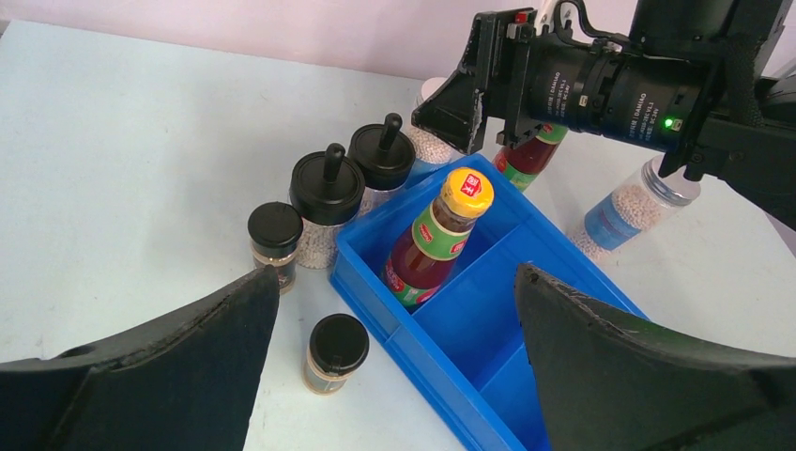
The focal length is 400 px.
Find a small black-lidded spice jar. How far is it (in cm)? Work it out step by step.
Position in the image: (274, 220)
Edge pixels: (252, 248), (296, 248)
Size in pixels = 296 - 252 = 44 px
Real size ~ 3.2 cm
Distance from the camera = focal length * real size / size in pixels = 400 * 3.2 / 44 = 29.1 cm
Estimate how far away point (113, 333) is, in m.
0.332
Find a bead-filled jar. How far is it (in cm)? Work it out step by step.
Position in the image: (327, 180)
Edge pixels: (296, 209), (360, 202)
Size in pixels = sqrt((360 - 296)**2 + (209 - 202)**2) = 64 px
Real size ~ 5.2 cm
Distance from the camera = focal length * real size / size in pixels = 400 * 5.2 / 64 = 32.5 cm
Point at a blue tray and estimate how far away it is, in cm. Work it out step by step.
Position in the image: (454, 345)
Edge pixels: (408, 376), (556, 228)
Size in pixels = sqrt((556 - 408)**2 + (376 - 228)**2) = 209 px
Real size ~ 20.7 cm
Distance from the camera = focal length * real size / size in pixels = 400 * 20.7 / 209 = 39.6 cm
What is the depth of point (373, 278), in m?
0.328
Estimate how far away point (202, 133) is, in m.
0.456
